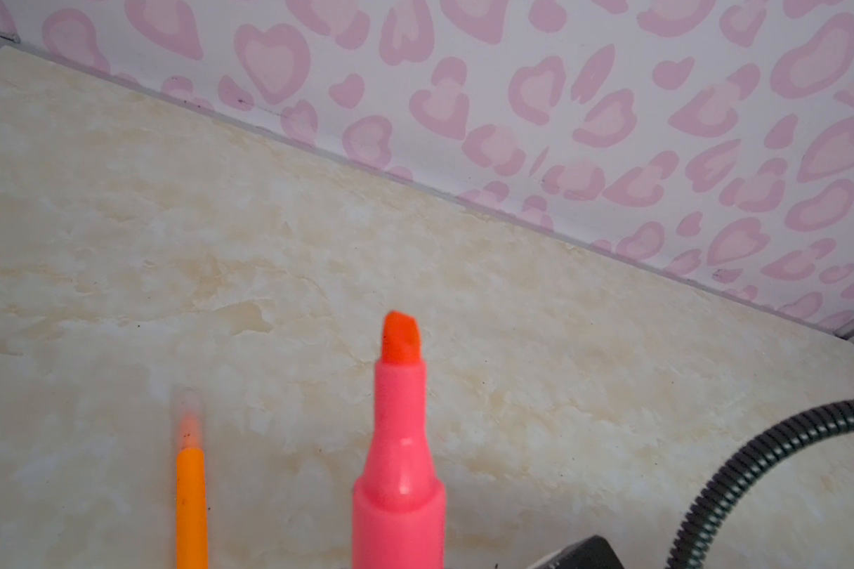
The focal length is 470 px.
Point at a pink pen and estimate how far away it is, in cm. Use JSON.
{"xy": [398, 489], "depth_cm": 6.9}
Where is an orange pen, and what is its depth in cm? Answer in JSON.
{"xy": [192, 513], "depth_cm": 25.7}
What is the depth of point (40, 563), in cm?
23.3
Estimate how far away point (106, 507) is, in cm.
25.6
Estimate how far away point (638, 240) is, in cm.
62.4
